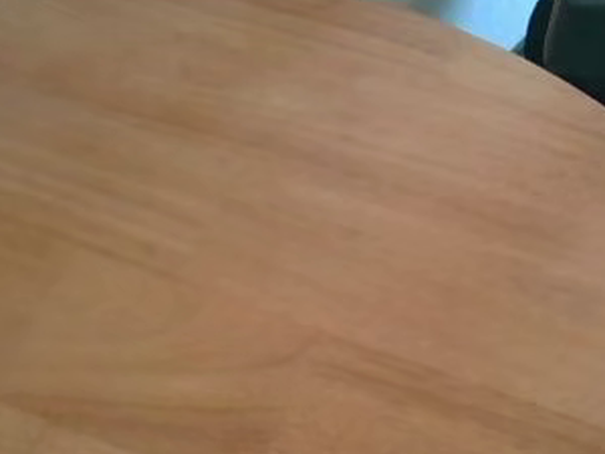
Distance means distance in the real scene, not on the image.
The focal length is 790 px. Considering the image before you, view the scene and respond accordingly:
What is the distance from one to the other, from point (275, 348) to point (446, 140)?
0.151m

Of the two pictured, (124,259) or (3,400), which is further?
(124,259)

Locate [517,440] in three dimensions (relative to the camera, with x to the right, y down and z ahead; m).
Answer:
(0.080, 0.079, 0.284)

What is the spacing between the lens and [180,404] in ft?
0.943

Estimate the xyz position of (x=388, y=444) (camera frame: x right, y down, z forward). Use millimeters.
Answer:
(31, 79, 280)

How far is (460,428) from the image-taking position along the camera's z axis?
28.7 centimetres

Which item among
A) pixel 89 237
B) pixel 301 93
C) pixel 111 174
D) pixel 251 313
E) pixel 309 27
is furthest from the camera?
pixel 309 27

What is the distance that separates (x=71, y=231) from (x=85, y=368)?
0.070 m

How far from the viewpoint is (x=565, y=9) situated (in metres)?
0.146

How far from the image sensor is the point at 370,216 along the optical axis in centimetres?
35.7

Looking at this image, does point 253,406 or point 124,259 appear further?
point 124,259

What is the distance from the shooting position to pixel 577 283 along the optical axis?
1.108 feet

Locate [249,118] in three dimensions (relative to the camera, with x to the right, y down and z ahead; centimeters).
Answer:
(-2.6, -5.3, 39.7)

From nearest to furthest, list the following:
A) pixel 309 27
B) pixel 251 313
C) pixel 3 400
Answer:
pixel 3 400, pixel 251 313, pixel 309 27

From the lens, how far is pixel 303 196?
0.363 metres

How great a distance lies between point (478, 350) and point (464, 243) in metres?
0.057

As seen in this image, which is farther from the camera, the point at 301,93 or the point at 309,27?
the point at 309,27

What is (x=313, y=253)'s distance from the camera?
34.1cm

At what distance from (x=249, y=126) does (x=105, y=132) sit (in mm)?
68

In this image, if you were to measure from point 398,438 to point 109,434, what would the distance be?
0.103 metres

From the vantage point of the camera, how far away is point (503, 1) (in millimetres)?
1474

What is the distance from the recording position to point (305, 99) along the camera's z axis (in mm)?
409
